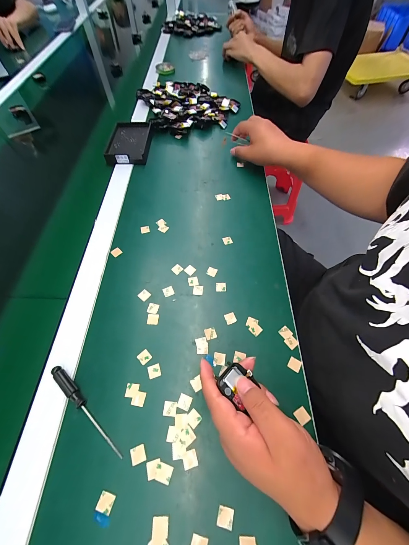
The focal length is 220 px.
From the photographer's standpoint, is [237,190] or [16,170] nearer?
[237,190]

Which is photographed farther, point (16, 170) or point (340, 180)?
point (16, 170)

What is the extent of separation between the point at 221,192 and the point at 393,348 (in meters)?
0.376

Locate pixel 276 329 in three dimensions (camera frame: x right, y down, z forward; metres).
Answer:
(0.103, 0.082, 0.316)

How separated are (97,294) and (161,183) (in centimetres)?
27.3

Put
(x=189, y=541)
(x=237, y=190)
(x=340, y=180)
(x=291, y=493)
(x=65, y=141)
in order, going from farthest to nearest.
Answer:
(x=65, y=141) > (x=237, y=190) > (x=340, y=180) > (x=189, y=541) > (x=291, y=493)

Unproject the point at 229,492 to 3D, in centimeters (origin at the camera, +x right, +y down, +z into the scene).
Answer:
(2.7, 23.1, 23.0)

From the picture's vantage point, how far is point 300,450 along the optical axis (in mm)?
182

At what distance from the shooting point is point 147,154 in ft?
1.655

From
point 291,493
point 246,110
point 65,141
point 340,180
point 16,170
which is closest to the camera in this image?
point 291,493

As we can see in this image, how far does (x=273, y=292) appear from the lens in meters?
0.347

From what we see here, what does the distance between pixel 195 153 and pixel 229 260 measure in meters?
0.304

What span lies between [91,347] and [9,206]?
1.319 metres

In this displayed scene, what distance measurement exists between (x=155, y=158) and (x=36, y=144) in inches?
39.38

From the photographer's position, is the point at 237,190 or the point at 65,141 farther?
the point at 65,141

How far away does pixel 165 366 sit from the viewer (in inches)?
11.44

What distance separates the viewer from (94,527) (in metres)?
0.216

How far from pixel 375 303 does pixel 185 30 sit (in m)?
1.300

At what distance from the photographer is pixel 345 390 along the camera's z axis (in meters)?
0.238

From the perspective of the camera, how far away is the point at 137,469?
0.237 meters

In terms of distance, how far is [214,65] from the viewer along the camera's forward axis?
30.54 inches

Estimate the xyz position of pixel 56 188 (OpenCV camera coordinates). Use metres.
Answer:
(-0.839, -0.476, 1.246)

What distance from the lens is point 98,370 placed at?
285 millimetres
